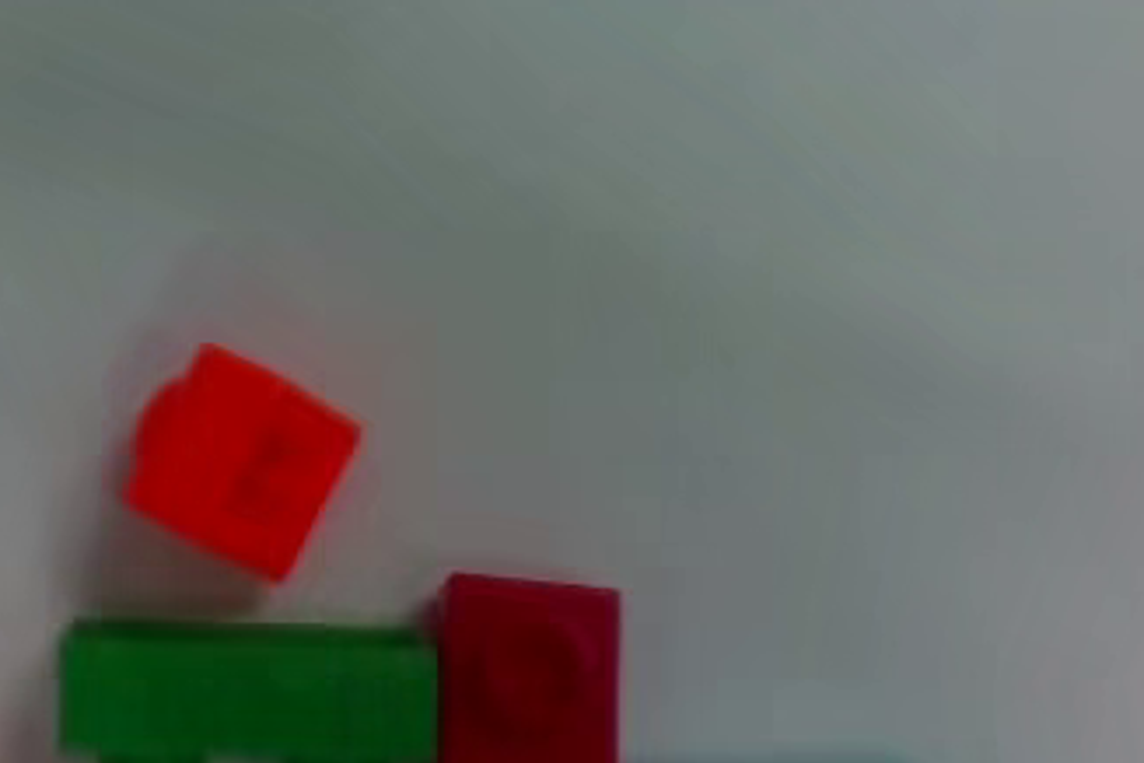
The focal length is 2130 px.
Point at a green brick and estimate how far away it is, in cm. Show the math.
Pixel: (330, 701)
Endpoints: (59, 710), (434, 718)
Size in pixels = √((434 − 59)² + (718 − 710)²) = 375 px
Real size ≈ 3.1 cm
Depth = focal length × real size / size in pixels = 2130 × 3.1 / 375 = 17.6 cm
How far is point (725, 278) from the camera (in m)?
0.197
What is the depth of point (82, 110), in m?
0.195
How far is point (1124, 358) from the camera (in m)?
0.198
